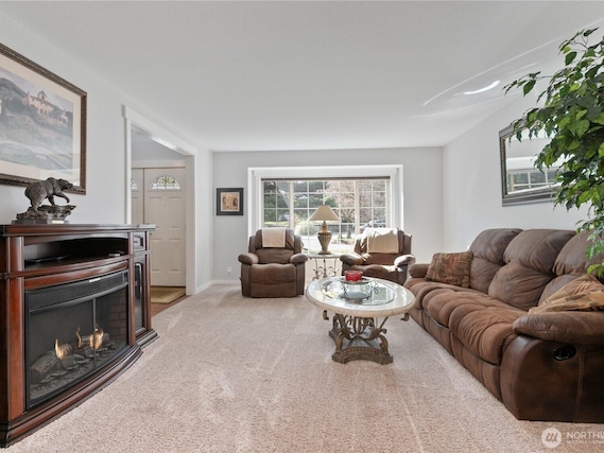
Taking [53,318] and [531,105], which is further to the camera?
[531,105]

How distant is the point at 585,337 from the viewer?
5.00 ft

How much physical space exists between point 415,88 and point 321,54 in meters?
1.11

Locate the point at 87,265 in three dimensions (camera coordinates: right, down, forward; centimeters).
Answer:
(-140, 26, 195)

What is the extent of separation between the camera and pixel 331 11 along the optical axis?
5.96 ft

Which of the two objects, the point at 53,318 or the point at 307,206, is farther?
the point at 307,206

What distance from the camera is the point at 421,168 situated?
16.9ft

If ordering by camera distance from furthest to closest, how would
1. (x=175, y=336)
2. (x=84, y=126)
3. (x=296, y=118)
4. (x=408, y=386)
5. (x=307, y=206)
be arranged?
(x=307, y=206) → (x=296, y=118) → (x=175, y=336) → (x=84, y=126) → (x=408, y=386)

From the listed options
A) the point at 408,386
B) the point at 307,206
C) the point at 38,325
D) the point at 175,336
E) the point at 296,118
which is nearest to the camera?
the point at 38,325

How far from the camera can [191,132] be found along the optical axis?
4.20 m

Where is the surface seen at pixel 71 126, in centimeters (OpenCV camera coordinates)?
(-179, -78, 232)

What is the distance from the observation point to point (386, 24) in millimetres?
1948

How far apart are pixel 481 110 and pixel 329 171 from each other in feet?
8.45

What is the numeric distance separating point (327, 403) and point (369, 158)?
421 centimetres

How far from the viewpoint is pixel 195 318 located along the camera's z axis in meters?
3.40

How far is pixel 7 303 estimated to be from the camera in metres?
1.48

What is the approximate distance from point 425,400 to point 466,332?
1.78 ft

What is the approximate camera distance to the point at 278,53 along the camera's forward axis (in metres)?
2.26

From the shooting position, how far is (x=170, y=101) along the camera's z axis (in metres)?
3.15

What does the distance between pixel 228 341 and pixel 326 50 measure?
101 inches

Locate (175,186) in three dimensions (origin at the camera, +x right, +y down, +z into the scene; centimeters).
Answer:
(-219, -70, 520)

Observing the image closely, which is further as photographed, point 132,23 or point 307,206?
point 307,206

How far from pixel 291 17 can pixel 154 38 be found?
97 centimetres
